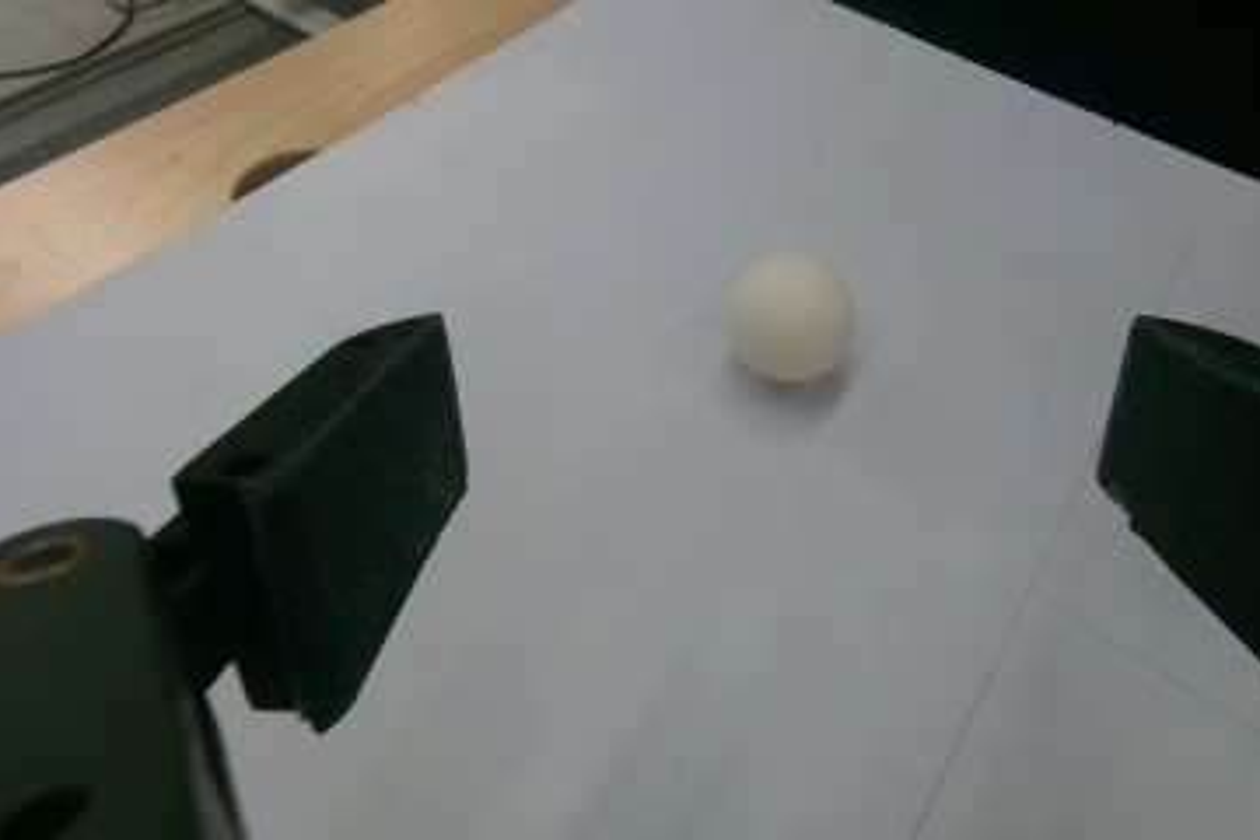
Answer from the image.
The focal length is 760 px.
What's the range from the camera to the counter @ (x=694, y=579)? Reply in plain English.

Its depth is about 8.2 inches.

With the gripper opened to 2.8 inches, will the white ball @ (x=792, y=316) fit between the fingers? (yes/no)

Yes

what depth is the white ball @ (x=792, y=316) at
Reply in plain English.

Somewhere near 8.8 inches.

